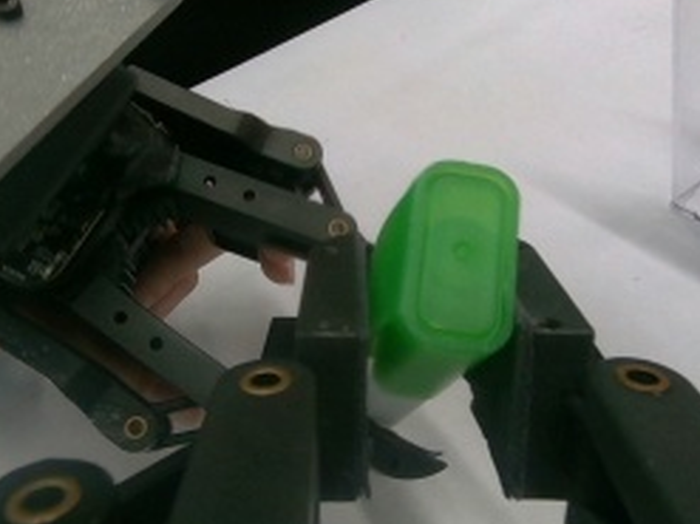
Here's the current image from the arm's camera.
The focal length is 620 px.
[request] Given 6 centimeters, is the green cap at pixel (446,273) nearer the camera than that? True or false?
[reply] False.
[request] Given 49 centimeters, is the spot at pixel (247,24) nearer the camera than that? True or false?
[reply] False.
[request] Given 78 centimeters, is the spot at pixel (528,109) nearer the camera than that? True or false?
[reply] True.
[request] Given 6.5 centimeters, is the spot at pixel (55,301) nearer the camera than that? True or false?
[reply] False.
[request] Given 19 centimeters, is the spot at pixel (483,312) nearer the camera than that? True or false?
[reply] True.
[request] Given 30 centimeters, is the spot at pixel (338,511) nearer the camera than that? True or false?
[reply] True.
